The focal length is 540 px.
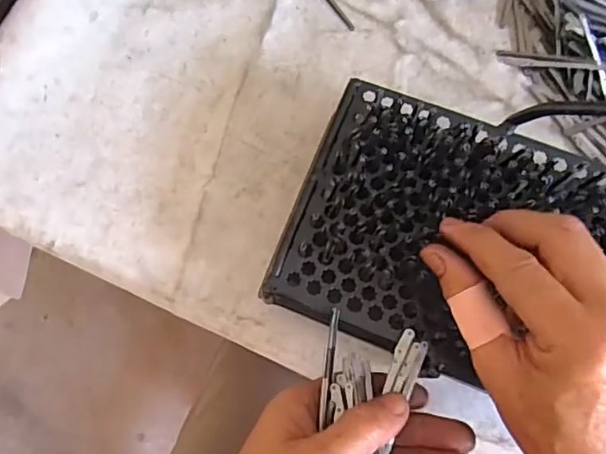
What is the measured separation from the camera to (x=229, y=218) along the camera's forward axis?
36.8 cm

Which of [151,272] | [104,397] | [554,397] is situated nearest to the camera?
[554,397]

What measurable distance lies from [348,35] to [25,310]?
79.4cm

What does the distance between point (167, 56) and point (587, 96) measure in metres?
0.313

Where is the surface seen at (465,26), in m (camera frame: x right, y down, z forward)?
(0.125, -0.156, 0.418)

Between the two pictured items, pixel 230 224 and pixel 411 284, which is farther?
pixel 230 224

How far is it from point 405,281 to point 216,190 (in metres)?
0.147

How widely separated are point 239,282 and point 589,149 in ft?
0.867

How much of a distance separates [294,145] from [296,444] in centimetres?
21.1

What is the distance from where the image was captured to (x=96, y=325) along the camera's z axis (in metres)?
0.928

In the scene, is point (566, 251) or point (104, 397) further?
point (104, 397)

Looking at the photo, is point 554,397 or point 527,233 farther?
point 527,233

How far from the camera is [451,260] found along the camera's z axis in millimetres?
256

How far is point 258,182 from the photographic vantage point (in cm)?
37.8

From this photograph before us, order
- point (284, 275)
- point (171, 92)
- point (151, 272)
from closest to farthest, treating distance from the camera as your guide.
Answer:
point (284, 275), point (151, 272), point (171, 92)

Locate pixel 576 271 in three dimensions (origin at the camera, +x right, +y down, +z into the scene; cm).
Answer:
(11.2, 1.8, 23.2)

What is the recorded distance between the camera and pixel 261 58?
398 millimetres

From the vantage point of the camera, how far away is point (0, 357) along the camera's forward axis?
35.76 inches

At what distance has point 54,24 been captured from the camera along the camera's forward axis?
1.308 ft

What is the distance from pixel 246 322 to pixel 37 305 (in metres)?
0.729

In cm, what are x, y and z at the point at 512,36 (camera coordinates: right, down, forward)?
(16.0, -14.8, 41.8)

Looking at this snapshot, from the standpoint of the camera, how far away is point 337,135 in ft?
1.053

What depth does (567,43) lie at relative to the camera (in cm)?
40.5
